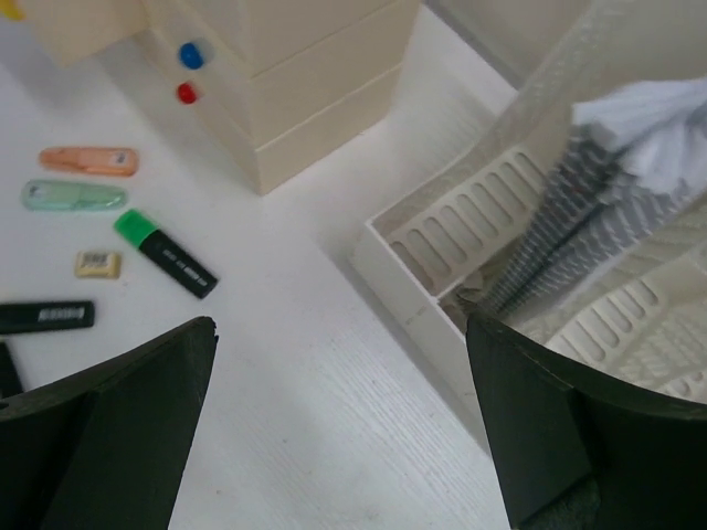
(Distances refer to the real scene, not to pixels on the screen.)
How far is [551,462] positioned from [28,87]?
1.809 ft

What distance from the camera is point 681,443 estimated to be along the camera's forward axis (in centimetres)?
5.1

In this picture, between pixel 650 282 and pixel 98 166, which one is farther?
pixel 650 282

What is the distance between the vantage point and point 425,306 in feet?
1.112

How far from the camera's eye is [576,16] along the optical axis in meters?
0.451

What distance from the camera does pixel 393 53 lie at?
382 mm

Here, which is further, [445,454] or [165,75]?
[165,75]

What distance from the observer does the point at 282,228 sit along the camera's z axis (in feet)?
1.396

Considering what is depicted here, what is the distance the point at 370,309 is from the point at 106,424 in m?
0.333

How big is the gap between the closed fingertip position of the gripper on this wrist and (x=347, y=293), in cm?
26.4

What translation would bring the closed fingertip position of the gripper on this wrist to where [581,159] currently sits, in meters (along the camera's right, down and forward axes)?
(0.116, -0.072, 0.063)

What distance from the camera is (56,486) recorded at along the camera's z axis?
7.0cm

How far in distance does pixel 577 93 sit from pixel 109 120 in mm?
456

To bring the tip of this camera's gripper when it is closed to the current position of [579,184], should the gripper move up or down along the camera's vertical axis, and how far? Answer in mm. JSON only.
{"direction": "up", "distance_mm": 61}

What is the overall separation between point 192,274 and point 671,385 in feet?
1.539

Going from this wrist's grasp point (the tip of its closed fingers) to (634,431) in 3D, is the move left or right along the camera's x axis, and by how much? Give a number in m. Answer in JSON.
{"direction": "right", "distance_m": 0.043}

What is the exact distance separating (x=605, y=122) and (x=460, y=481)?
0.308 m

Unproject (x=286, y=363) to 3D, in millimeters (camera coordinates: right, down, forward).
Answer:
(-61, 84, 385)

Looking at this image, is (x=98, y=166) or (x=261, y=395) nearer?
(x=261, y=395)

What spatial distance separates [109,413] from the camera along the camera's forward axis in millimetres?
85

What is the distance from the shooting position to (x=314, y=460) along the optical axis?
0.362 meters

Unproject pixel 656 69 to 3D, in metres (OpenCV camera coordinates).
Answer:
(0.236, -0.156, 0.338)

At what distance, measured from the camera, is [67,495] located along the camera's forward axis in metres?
0.073

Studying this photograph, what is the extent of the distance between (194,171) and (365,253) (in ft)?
0.638

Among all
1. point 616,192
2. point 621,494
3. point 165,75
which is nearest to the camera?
point 621,494

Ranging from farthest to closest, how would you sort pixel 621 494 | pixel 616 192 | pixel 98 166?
pixel 98 166 > pixel 616 192 > pixel 621 494

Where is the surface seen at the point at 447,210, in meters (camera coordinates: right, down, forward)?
(0.095, -0.060, 0.452)
